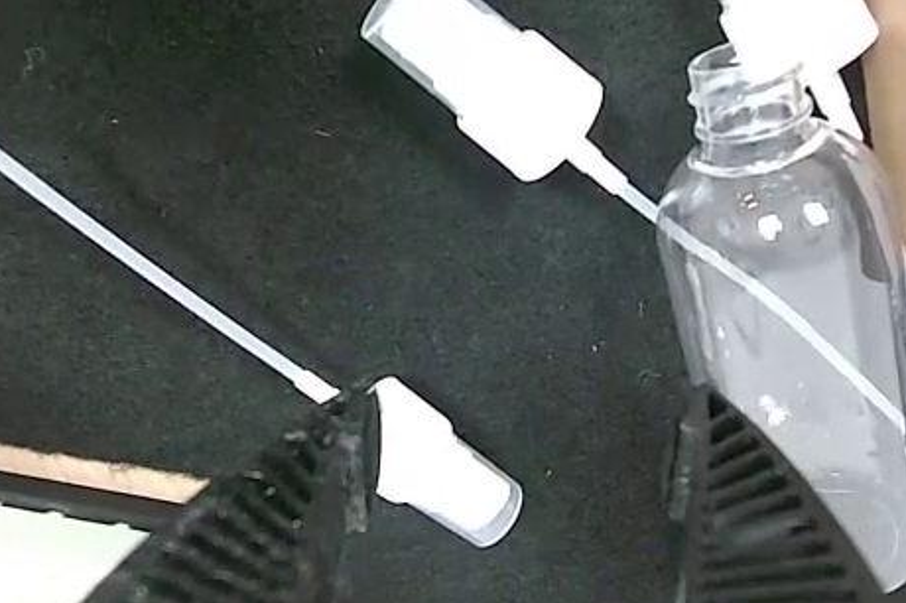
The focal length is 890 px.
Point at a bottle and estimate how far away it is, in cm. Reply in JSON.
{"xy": [776, 237], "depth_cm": 15.3}
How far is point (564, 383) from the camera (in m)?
0.205
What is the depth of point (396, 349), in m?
0.201
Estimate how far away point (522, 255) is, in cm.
19.3
